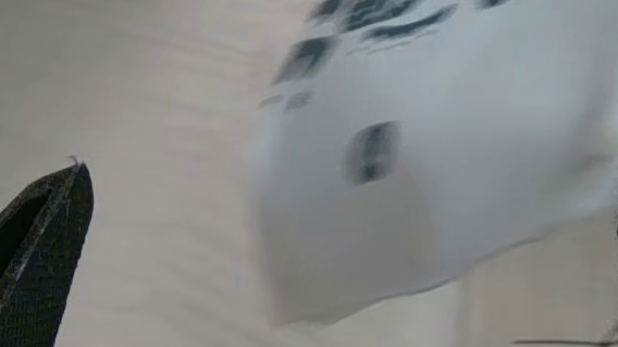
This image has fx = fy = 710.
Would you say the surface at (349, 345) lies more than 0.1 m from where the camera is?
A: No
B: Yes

B

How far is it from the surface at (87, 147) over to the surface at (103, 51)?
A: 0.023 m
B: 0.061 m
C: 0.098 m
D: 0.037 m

B

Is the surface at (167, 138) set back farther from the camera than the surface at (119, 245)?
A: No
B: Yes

B

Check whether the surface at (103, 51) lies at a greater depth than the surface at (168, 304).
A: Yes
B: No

A

